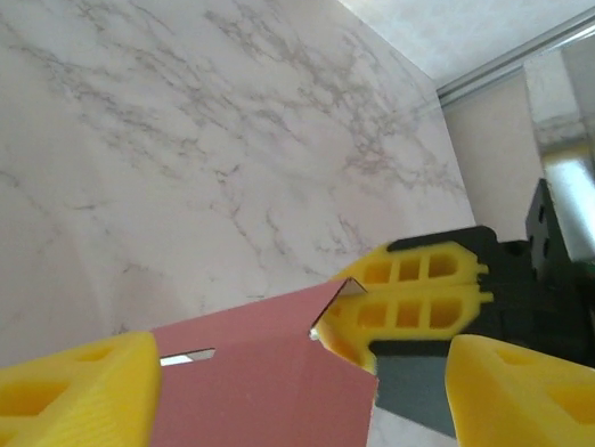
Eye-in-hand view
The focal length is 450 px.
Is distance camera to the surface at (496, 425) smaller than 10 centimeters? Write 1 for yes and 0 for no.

1

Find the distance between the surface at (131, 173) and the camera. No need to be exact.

The camera is 27 centimeters from the surface at (131, 173).

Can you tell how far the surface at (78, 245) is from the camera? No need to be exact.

Estimated at 23 centimeters.

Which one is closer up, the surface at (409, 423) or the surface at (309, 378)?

Looks like the surface at (309, 378).

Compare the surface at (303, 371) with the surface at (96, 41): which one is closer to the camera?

Looks like the surface at (303, 371).

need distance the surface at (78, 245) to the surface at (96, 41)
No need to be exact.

Roughly 14 centimeters in a straight line.

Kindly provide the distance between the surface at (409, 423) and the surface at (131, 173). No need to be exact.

approx 33 centimeters

